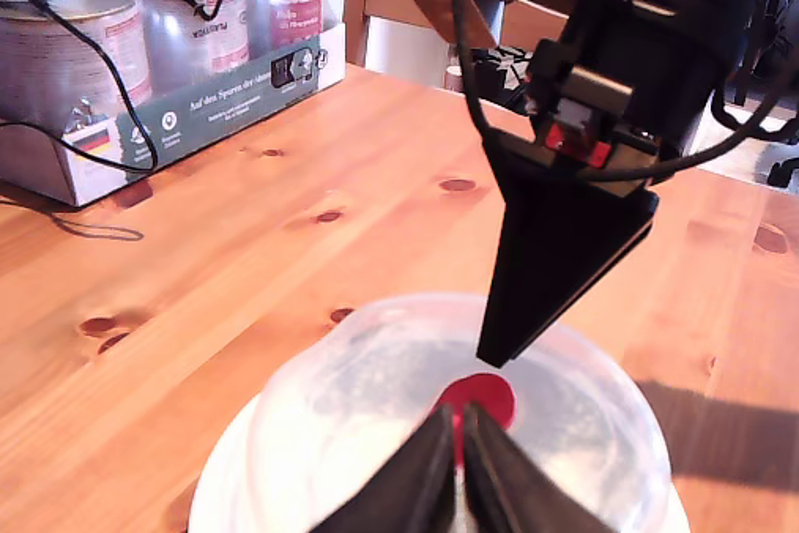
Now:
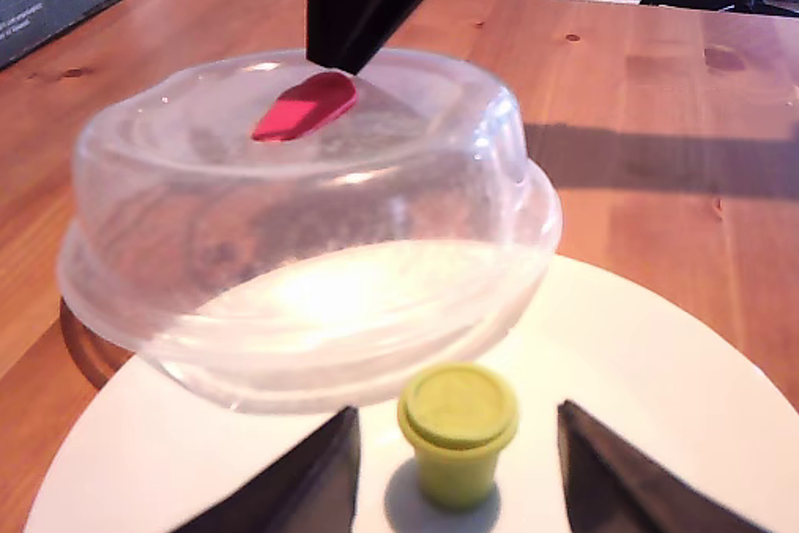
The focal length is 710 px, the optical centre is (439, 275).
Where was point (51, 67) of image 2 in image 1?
[256, 144]
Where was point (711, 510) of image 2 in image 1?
on the gripper
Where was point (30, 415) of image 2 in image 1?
[209, 398]
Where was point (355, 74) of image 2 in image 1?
moved
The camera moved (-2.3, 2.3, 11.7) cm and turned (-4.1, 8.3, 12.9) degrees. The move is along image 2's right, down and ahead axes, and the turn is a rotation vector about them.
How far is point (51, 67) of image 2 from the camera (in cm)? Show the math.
Same point in image 1: (256, 144)
Lens distortion: small
Without the rotation = (256, 144) rotated by (4.1, -8.3, -12.9) degrees = (106, 142)
Disparity in y = 142 - 67 = 75 px
Pixels from centre = 142 - 275 = -133 px
Depth = (focal length × move down - pixels from centre × move ahead) / disparity = (710 × 2.3 - (-133) × 11.7) / 75 = (1633 - (-1556.1)) / 75 = 3189.1 / 75 = 42.5 cm
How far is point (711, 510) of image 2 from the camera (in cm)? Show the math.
Same point in image 1: it moves with the camera, so can't triangulate
Depth by eye ≈ 9.1 cm
